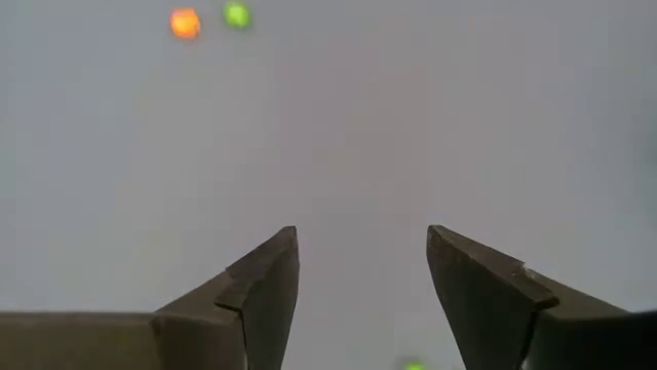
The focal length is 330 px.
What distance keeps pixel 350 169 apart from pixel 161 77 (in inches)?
4.82

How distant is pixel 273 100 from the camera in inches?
7.93

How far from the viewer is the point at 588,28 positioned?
257mm

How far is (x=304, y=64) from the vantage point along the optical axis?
0.208 metres

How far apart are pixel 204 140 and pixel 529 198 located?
214 mm

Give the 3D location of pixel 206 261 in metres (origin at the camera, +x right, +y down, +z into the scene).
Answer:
(-0.068, 0.040, 0.182)

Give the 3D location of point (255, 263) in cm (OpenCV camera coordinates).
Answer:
(-1.8, 1.8, 7.8)

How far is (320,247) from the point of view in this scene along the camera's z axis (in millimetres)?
195

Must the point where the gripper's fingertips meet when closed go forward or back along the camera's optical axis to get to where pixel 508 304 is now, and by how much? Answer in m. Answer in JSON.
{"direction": "back", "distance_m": 0.046}

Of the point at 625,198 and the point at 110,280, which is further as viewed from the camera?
the point at 625,198

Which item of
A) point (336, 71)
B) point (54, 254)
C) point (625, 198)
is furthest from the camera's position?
point (625, 198)

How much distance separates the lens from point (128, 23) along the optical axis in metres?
0.192

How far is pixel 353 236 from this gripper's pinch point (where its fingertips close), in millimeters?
90

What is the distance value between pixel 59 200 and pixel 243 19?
0.144 metres

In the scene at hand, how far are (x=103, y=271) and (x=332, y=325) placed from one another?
0.126 m

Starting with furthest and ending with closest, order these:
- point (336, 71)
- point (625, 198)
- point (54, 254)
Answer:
point (625, 198) > point (336, 71) > point (54, 254)

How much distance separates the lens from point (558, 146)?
0.775 feet

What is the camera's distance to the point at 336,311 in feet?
0.628

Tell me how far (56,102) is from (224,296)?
0.609ft

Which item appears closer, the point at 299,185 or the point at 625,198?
the point at 299,185

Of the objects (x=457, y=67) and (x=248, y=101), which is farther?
(x=457, y=67)

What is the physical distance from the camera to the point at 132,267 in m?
0.175

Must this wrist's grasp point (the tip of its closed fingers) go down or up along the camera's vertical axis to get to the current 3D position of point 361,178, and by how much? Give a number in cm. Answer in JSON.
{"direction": "up", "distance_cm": 2.5}

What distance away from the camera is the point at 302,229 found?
0.194m

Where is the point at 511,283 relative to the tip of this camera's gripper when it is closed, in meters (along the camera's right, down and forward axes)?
(0.026, 0.000, -0.043)

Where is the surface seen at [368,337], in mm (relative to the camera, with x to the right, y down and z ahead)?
(22, 87, 193)

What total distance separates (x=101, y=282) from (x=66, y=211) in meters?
0.041
